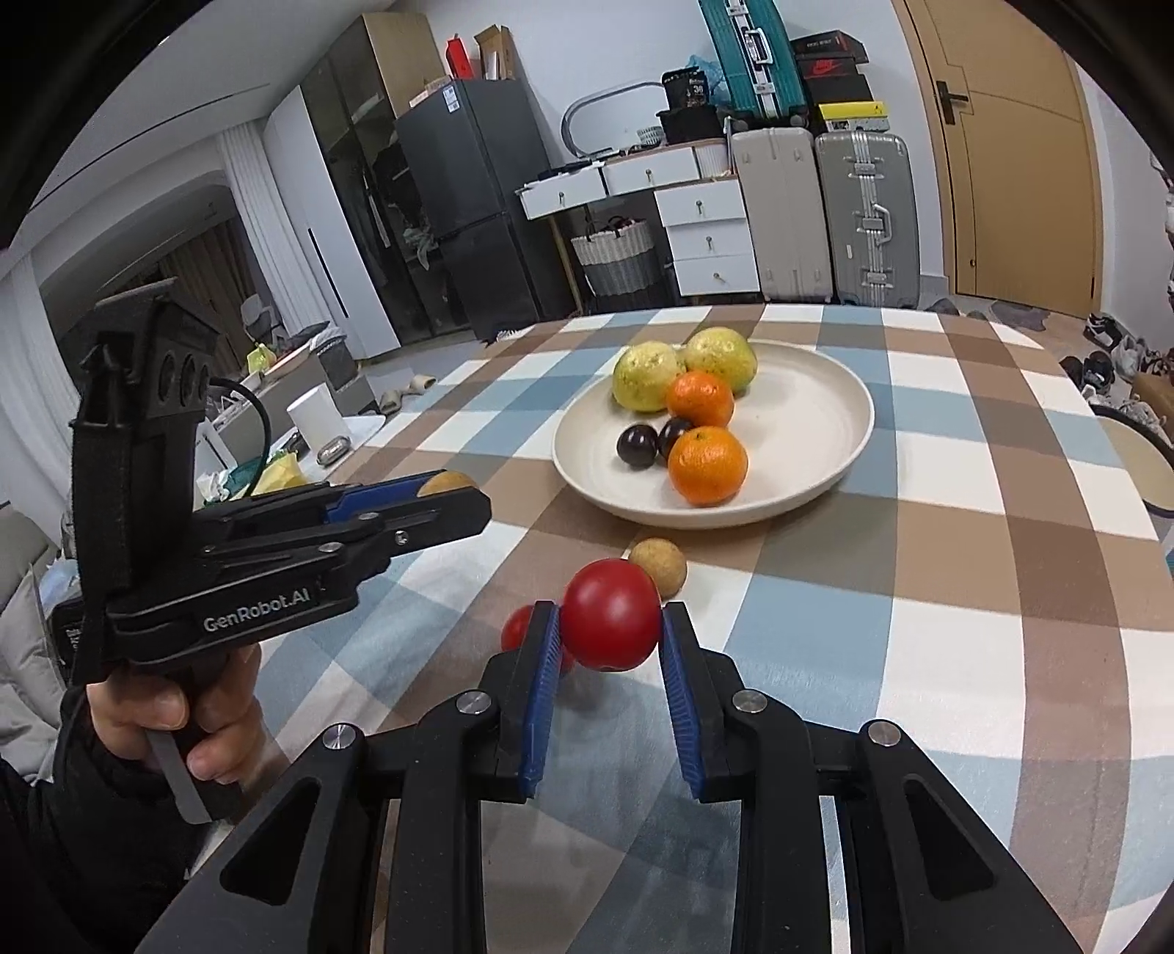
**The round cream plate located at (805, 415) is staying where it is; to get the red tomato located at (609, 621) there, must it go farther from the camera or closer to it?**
farther

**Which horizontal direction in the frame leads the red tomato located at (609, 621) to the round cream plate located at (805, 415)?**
right

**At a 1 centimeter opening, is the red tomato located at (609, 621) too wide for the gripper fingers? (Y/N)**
Y

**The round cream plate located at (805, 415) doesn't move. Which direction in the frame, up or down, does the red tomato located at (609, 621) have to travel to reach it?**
up

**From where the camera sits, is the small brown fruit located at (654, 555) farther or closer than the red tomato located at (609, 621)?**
farther

